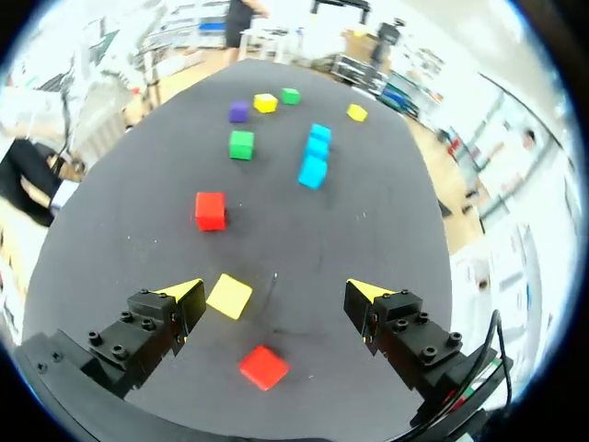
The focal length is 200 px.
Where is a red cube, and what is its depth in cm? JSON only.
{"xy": [209, 215], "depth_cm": 18.4}
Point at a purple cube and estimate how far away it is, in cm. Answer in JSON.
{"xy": [240, 108], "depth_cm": 29.9}
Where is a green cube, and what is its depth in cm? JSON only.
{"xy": [242, 140], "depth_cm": 25.2}
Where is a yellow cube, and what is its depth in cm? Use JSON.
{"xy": [230, 295], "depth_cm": 15.1}
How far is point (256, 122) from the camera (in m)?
0.330
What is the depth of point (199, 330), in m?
0.152
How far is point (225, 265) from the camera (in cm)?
19.2
